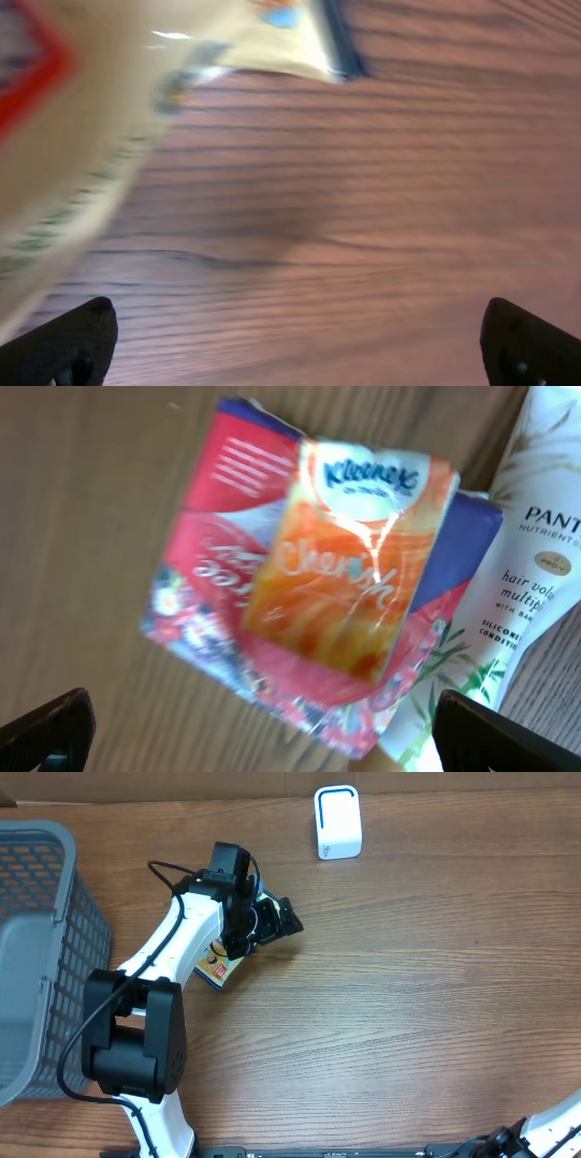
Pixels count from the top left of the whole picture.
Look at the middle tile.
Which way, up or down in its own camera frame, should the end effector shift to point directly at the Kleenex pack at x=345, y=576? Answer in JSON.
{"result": "up"}

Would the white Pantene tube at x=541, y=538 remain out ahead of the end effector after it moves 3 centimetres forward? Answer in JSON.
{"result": true}

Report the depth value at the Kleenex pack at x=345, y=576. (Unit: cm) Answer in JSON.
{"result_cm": 12.7}

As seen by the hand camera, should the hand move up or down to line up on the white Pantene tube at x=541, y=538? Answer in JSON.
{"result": "up"}

